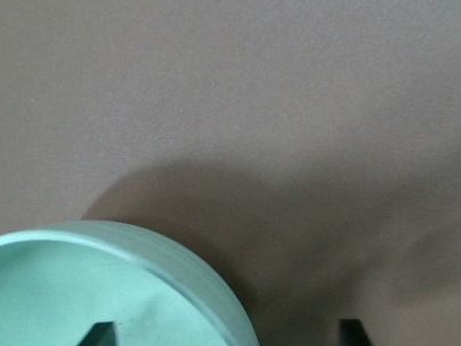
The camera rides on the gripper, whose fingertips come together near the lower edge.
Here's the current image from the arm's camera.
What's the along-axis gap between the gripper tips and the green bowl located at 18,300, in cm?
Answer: 1.8
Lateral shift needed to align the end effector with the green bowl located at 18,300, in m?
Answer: 0.088 to the left
